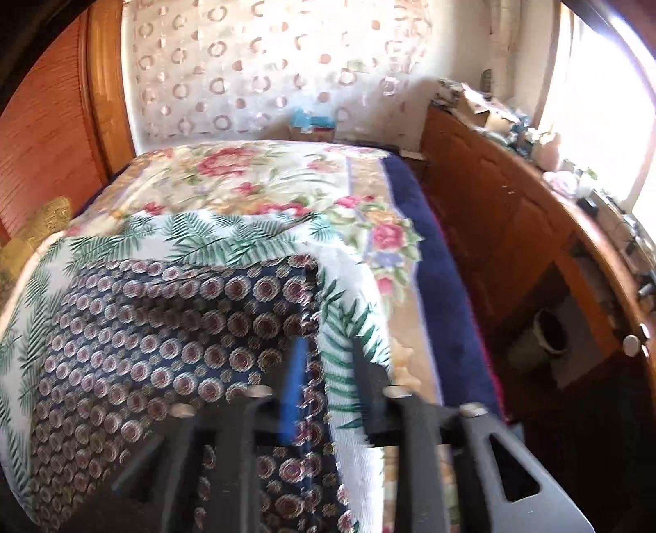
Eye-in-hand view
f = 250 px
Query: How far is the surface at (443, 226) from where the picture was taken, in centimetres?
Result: 151.4 centimetres
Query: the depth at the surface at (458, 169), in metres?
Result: 1.281 metres
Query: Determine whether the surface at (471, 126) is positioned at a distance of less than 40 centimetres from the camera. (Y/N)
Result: N
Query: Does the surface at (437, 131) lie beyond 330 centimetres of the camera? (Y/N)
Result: N
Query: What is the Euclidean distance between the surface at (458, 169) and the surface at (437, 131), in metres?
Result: 0.391 metres
